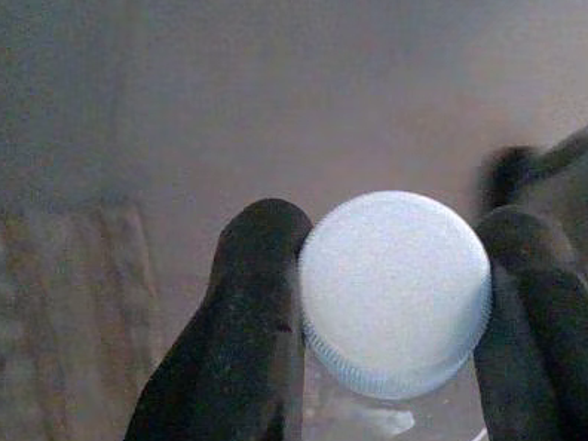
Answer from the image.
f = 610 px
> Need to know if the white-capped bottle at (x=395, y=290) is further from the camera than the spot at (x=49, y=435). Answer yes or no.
no
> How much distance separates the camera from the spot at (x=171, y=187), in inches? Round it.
26 in
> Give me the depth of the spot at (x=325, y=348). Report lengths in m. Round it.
0.08 m
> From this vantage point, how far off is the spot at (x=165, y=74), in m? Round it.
0.64 m
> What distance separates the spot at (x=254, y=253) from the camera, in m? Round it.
0.09 m
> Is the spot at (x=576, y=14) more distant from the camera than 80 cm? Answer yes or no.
no
